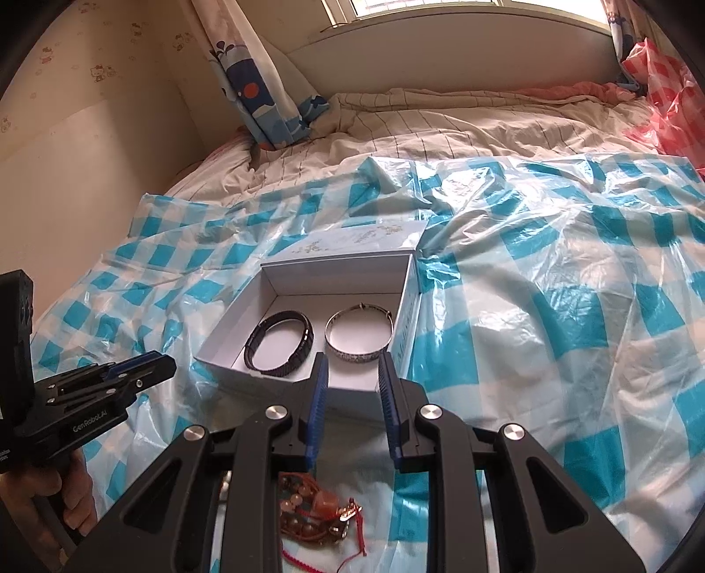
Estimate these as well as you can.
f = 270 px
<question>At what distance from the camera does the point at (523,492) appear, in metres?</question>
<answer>0.040</answer>
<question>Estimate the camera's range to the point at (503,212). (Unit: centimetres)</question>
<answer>28.7</answer>
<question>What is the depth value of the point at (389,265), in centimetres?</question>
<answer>25.1</answer>
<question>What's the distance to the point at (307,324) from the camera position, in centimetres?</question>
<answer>25.6</answer>
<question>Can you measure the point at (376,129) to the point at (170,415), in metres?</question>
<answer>0.853</answer>
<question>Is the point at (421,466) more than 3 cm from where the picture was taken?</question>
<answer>Yes.</answer>
